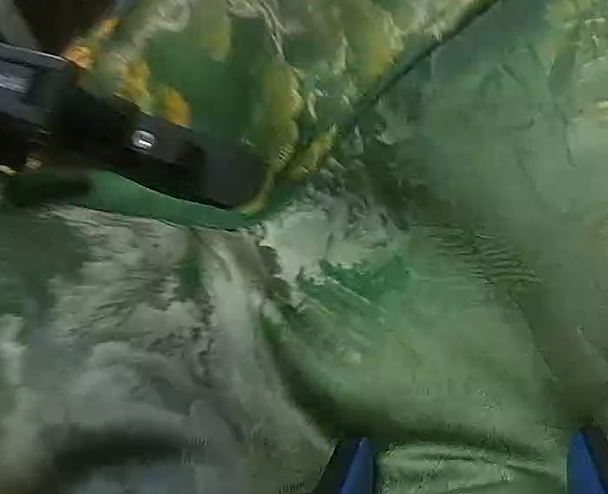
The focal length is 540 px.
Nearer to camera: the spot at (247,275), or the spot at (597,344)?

spot at (597,344)

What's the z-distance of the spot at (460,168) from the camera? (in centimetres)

14.6

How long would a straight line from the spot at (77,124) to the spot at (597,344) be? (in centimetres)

13.7

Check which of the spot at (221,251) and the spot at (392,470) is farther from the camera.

spot at (221,251)

